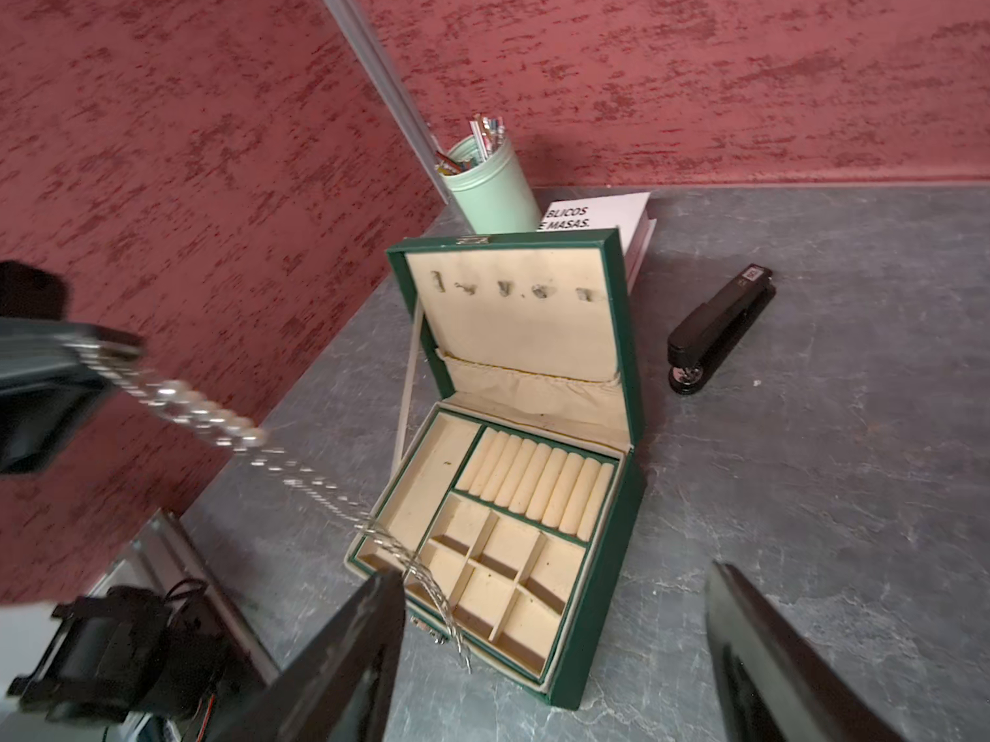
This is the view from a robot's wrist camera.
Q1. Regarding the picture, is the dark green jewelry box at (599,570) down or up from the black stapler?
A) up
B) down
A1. B

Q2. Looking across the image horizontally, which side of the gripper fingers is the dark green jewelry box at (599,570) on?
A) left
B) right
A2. B

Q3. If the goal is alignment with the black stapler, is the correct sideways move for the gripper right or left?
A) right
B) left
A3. A

